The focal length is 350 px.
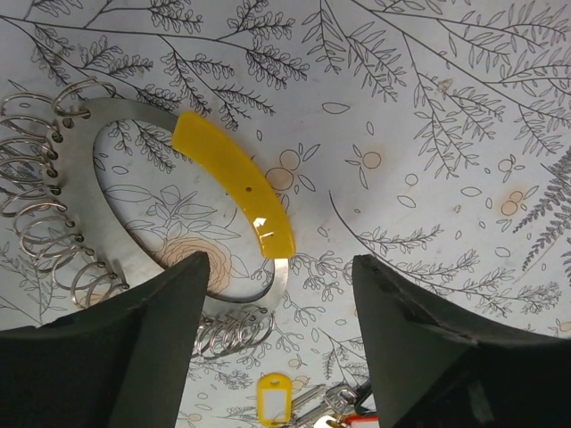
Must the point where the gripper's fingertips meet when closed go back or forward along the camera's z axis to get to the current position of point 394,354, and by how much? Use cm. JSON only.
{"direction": "back", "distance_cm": 5.9}

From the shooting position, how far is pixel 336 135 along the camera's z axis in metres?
0.150

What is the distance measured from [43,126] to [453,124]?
0.172 metres

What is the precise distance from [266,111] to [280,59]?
0.067 feet

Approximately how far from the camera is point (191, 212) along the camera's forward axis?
161 millimetres

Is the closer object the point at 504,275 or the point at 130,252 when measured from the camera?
the point at 130,252

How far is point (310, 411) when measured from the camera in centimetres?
23.3

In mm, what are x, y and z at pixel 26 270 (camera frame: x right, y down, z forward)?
(-129, 26, 169)

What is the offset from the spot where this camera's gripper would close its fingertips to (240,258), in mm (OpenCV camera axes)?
(-20, 1, 25)

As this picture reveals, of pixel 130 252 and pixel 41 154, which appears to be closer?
pixel 41 154

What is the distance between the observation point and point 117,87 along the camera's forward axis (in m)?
0.135

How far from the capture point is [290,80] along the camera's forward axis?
13.8 centimetres

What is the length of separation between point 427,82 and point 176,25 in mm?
101

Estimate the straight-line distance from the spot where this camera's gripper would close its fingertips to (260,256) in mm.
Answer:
28

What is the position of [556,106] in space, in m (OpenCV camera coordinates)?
(0.118, -0.049, 0.151)

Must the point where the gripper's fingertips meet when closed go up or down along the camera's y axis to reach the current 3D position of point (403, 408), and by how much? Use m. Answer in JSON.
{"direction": "down", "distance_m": 0.028}

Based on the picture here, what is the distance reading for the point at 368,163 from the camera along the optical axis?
157 mm

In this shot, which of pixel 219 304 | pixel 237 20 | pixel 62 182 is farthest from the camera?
pixel 219 304

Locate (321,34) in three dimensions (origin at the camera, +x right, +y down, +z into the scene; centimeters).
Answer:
(1.3, -7.0, 13.1)

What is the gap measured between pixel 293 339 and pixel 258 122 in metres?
0.126

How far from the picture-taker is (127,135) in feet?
0.470

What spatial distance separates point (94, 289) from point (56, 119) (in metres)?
0.086

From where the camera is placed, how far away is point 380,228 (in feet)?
0.566

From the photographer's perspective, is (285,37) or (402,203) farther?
(402,203)

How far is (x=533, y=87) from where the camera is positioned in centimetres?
14.6

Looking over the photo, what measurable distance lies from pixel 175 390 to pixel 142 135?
9.9cm

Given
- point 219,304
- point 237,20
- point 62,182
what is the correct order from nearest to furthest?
point 237,20 < point 62,182 < point 219,304
